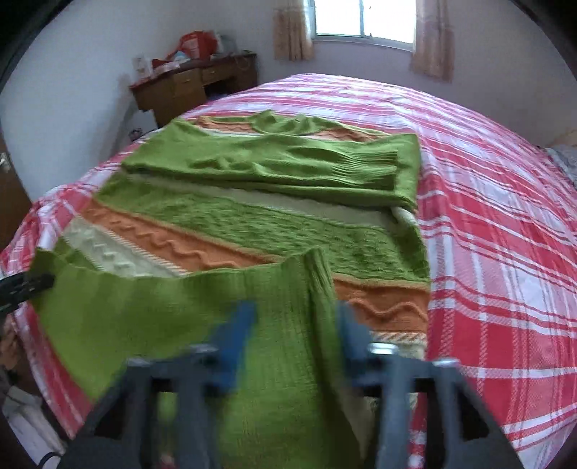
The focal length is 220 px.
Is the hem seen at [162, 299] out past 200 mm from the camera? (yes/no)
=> no
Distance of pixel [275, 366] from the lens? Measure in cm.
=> Close to 10.1 cm.
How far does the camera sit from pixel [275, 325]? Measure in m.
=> 0.113 m.
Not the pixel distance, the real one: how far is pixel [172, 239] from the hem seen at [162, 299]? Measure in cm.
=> That's roughly 6.3 cm.
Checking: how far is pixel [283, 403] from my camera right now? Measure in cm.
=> It's about 8.7 cm away.
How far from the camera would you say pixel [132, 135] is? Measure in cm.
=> It's about 136.5 cm away.
